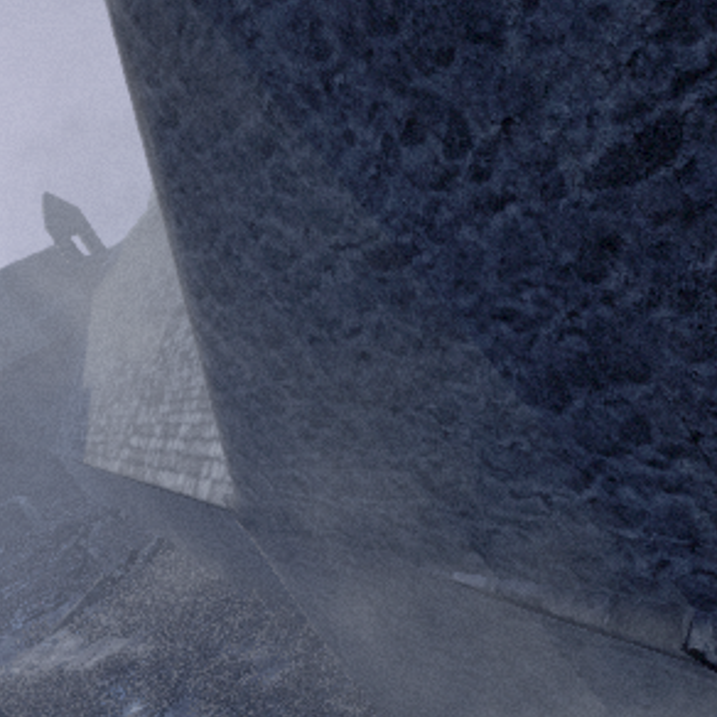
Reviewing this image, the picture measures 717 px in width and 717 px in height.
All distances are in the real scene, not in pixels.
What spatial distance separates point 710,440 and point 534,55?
4.84 feet

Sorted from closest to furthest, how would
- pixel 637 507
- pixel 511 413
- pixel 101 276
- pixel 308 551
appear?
pixel 637 507 → pixel 511 413 → pixel 308 551 → pixel 101 276

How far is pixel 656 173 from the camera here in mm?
2386

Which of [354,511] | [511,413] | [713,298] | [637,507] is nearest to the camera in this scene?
[713,298]

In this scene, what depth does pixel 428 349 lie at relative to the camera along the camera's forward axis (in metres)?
4.21

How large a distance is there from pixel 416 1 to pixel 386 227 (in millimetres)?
1135

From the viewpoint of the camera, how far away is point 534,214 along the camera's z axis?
304 cm

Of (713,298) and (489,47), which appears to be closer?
(713,298)

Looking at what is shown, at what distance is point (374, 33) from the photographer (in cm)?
333

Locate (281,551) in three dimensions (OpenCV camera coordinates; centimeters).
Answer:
(-80, 217, 885)

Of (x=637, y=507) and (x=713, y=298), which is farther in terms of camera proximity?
(x=637, y=507)

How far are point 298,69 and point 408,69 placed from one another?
31.7 inches

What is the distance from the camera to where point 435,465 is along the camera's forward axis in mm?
4822

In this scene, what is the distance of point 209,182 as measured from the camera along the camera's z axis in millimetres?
5274

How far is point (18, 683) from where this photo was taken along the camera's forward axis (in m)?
18.0

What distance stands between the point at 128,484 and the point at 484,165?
2065cm

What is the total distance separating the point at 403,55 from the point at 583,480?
2007mm

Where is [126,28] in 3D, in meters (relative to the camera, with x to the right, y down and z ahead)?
(-1.22, -1.81, 5.08)

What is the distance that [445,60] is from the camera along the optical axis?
304 centimetres

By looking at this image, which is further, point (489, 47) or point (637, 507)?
point (637, 507)

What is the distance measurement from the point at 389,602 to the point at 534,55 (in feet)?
17.7

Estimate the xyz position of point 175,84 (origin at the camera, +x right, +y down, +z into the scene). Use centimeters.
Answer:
(-95, -149, 495)

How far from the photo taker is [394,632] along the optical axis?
289 inches
